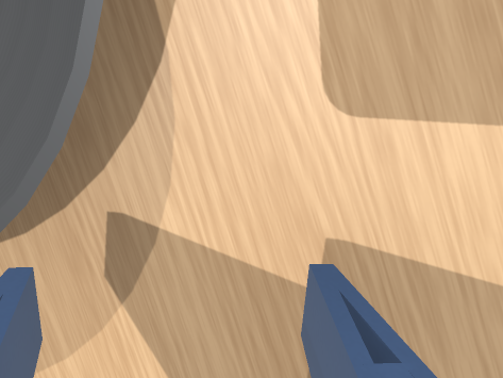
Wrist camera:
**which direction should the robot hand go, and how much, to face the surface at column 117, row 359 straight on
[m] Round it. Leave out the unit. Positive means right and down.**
(-0.01, 0.03)

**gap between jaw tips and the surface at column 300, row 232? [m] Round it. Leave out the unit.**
0.03

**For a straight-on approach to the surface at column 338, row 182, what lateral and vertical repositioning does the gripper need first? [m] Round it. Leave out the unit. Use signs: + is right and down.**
(0.03, -0.02)

